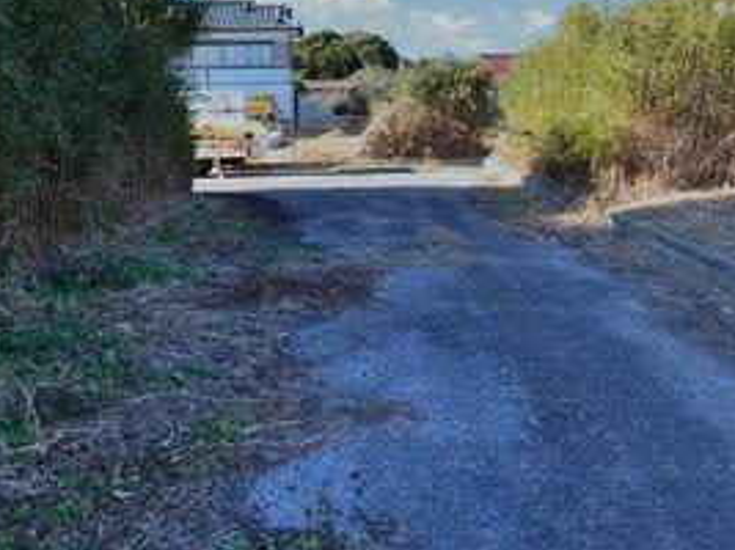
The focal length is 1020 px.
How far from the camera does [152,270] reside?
600cm

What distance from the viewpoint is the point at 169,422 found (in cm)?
338

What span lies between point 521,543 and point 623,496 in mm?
456

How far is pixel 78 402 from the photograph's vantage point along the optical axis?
3.48 m

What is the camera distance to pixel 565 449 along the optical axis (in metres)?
3.30

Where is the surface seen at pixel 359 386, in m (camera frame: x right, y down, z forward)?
(-0.03, 0.43, 3.90)

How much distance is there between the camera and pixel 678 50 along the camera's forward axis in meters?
9.34

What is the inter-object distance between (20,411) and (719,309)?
369cm

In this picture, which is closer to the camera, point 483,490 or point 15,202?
point 483,490

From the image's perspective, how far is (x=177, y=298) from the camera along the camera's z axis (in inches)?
213

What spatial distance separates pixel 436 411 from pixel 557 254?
4121mm

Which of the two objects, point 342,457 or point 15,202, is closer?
point 342,457

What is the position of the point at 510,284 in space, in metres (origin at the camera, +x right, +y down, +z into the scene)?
(0.85, 0.06, 6.06)

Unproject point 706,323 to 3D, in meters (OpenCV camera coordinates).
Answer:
(1.70, 0.24, 5.13)

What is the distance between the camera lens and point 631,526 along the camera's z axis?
108 inches

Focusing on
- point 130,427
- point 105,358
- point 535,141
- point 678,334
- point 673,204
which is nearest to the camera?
point 130,427

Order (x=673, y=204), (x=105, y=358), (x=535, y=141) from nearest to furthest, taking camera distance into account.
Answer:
(x=105, y=358), (x=673, y=204), (x=535, y=141)

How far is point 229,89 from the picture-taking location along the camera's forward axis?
35926mm

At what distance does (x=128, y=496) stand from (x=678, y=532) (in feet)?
4.89

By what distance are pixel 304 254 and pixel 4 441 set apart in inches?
168

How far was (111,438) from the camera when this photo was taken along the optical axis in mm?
3196

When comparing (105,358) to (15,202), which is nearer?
(105,358)

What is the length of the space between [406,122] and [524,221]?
12.4 m
